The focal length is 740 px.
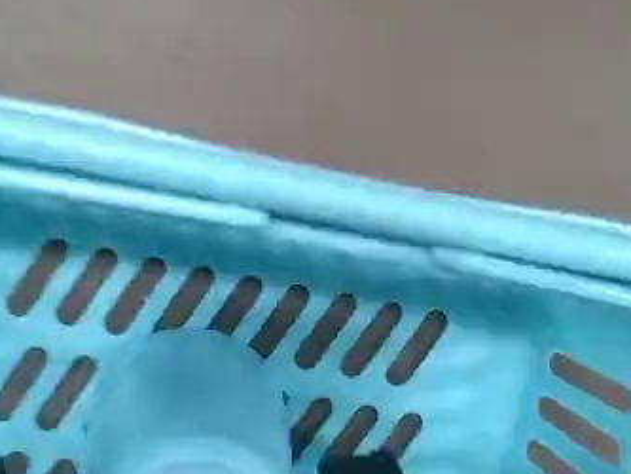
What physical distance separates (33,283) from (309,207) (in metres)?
0.171

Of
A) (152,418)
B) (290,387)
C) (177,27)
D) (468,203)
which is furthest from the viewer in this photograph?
(290,387)

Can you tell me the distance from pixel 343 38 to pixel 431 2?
35 millimetres

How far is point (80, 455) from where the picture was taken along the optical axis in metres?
0.269

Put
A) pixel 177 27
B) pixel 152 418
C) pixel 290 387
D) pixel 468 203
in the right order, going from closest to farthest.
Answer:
pixel 468 203 < pixel 152 418 < pixel 177 27 < pixel 290 387

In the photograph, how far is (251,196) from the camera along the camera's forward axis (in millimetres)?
120

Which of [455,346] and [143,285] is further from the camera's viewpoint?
[455,346]

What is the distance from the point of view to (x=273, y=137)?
0.270 metres

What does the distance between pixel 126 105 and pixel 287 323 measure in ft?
0.329

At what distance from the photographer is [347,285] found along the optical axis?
27.8cm

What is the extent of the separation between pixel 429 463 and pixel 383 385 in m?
0.038

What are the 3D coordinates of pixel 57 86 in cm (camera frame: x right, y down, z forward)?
(-9.2, -5.4, 25.3)

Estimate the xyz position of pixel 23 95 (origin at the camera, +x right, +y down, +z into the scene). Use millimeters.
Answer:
(-104, -51, 251)

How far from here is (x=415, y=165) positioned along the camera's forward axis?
0.927 feet

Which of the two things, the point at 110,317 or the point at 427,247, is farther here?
the point at 110,317

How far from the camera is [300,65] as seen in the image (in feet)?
0.883

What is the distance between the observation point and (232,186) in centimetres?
11.8

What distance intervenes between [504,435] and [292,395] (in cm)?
8.5

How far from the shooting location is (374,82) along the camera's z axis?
0.275 metres

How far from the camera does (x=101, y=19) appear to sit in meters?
0.253

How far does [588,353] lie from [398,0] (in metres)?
0.140

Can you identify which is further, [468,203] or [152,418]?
[152,418]

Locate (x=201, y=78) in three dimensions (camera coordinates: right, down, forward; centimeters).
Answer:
(-4.1, -5.7, 26.3)
